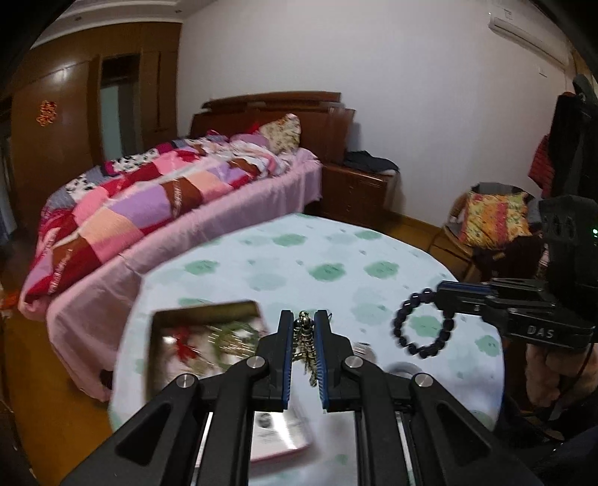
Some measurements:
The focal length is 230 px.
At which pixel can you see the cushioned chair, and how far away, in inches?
(x=493, y=221), 33.5 in
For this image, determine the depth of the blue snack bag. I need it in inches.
not in frame
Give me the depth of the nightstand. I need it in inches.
64.5
